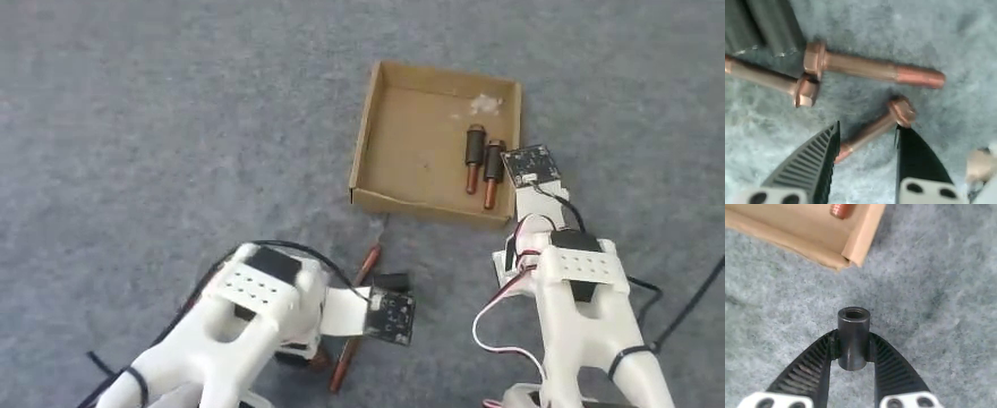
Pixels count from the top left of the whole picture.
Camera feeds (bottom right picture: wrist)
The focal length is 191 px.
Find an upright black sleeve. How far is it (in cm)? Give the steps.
Position in the image: (853, 331)
Endpoints: (853, 306), (853, 370)
Size in pixels = 370 - 306 = 64 px
Physical size ≈ 3.8 cm
Depth = focal length * physical size / size in pixels = 191 * 3.8 / 64 = 11.3 cm
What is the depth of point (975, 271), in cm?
12.3
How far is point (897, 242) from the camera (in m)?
0.12
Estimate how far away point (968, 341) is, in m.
0.13
